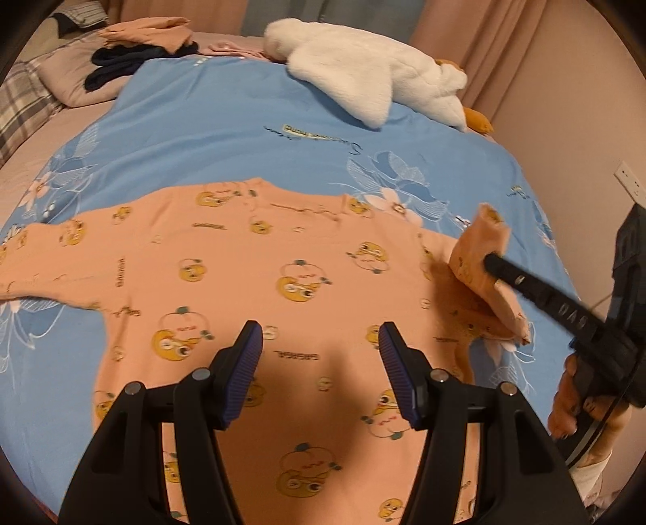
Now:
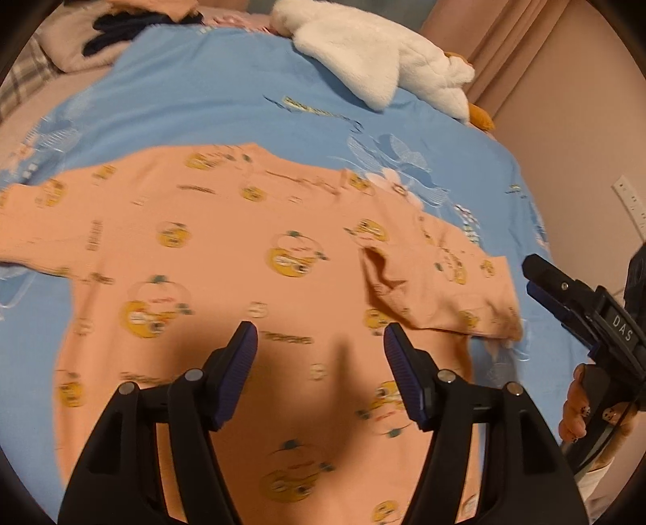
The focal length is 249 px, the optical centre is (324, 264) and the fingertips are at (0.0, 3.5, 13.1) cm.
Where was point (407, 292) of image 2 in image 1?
[407, 308]
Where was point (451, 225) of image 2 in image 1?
[451, 237]
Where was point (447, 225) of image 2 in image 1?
[447, 238]
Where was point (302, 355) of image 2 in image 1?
[310, 370]
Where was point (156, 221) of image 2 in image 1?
[175, 258]
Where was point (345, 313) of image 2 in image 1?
[349, 331]
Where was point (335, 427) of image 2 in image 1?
[341, 432]
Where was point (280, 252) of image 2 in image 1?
[288, 280]
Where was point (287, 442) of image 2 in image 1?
[299, 445]
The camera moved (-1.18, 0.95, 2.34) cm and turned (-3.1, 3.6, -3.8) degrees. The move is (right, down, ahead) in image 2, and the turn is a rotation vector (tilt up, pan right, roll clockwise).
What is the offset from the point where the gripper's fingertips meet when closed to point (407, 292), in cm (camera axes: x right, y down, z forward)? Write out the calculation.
In image 1: (407, 308)
Lens distortion: small
Without the rotation = (407, 308) rotated by (3.1, -3.6, 3.8) degrees = (387, 298)
Disparity in x = 387 - 407 = -20 px
Pixels from centre = 387 - 324 = 63 px
Depth = (focal length * move right - pixels from centre * move ahead) / disparity = (249 * (-1.18) - 63 * 2.34) / (-20) = (-293.82 - 147.42) / (-20) = -441.24 / (-20) = 22.1 cm
Right of the camera ≈ 7.7 cm
Down from the camera ≈ 2.6 cm
From the fingertips = (right, down, depth) - fingertips = (7.7, 2.6, 22.1) - (0.0, 3.5, 13.1) = (7.7, -0.9, 9.0) cm
Between the fingers? no
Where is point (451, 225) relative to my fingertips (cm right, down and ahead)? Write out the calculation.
In image 1: (451, 237)
Lens distortion: too large to triangulate
Depth ≈ 30.5 cm
Right of the camera ≈ 17.5 cm
Down from the camera ≈ -5.3 cm
From the fingertips = (right, down, depth) - fingertips = (17.5, -5.3, 30.5) - (0.0, 3.5, 13.1) = (17.5, -8.8, 17.4) cm
Between the fingers? no
